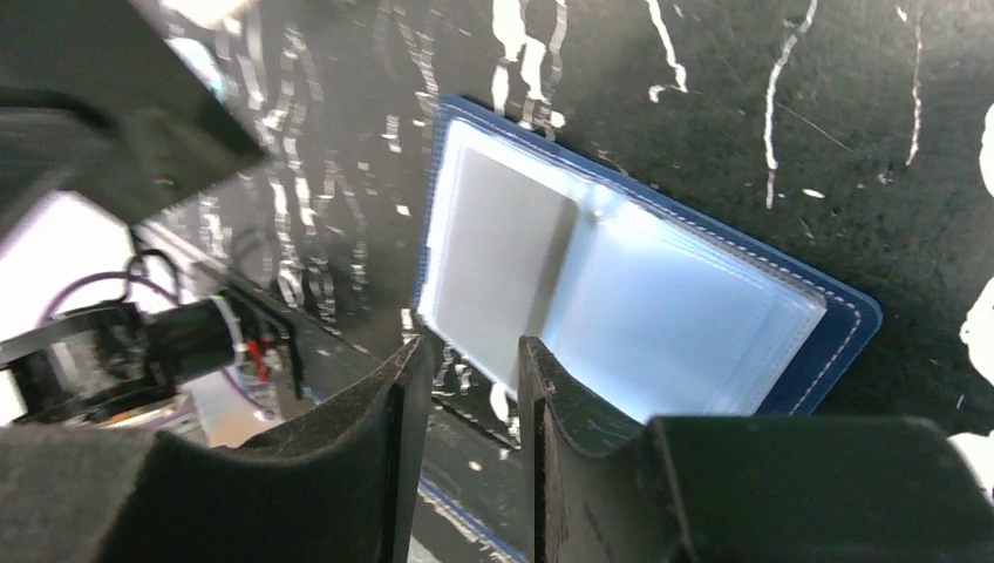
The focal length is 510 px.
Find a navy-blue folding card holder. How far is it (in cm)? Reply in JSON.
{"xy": [692, 323], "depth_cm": 14.4}
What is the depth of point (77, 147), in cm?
13.1
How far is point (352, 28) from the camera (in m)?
0.227
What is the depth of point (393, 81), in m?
0.218
